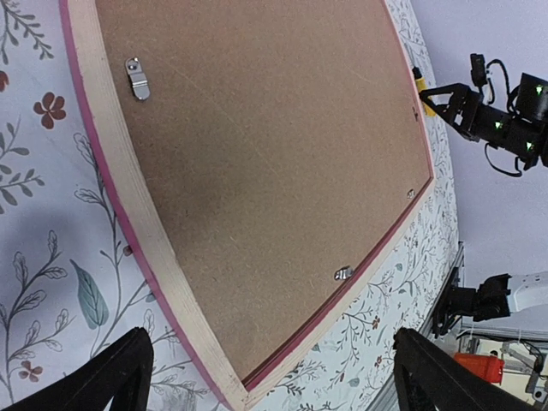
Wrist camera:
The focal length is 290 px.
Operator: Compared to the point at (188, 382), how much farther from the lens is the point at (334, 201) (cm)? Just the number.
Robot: 8.0
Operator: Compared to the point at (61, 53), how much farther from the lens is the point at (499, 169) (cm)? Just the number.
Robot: 44.2
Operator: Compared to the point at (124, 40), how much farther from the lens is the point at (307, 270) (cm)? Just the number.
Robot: 8.5
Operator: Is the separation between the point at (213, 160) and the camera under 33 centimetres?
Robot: Yes
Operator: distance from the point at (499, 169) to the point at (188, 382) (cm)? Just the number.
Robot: 74.0
